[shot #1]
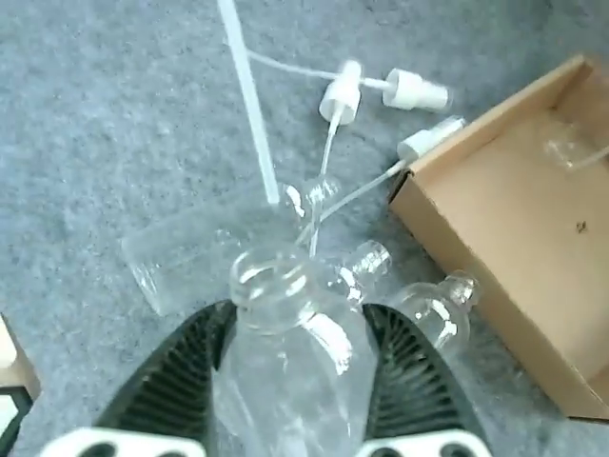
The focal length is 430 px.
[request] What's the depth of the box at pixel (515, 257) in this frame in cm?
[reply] Roughly 24.8 centimeters from the viewpoint.
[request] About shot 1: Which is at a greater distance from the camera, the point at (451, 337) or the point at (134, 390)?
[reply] The farther one is the point at (451, 337).
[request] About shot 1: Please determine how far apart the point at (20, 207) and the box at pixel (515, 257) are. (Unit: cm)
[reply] About 27.6 centimeters apart.
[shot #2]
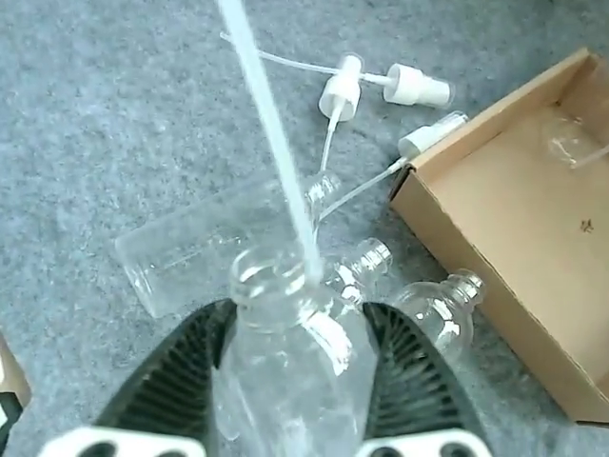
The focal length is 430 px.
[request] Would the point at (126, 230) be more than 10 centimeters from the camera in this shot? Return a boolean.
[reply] true
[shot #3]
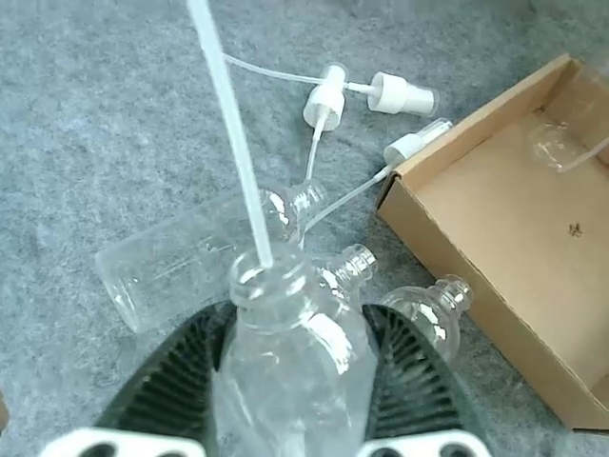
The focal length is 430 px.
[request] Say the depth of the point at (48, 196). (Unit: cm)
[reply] Roughly 22.9 centimeters.
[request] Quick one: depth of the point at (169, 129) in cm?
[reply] I'd say 25.4 centimeters.
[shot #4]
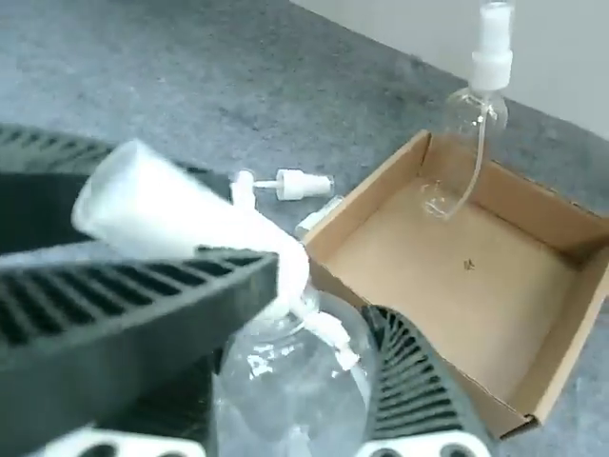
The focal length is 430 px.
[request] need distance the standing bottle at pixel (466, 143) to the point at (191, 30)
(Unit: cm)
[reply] My estimate is 33.6 centimeters.
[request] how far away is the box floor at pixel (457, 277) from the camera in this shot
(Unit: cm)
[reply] About 28.9 centimeters.
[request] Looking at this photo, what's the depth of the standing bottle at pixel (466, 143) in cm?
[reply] I'd say 27.3 centimeters.
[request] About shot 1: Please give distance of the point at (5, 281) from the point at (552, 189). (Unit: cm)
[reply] About 31.2 centimeters apart.
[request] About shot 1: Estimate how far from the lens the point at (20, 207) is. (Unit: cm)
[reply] It's about 23.1 centimeters away.
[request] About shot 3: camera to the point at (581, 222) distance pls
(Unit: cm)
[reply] Around 25.5 centimeters.
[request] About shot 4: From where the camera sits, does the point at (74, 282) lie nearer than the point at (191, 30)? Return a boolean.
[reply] true
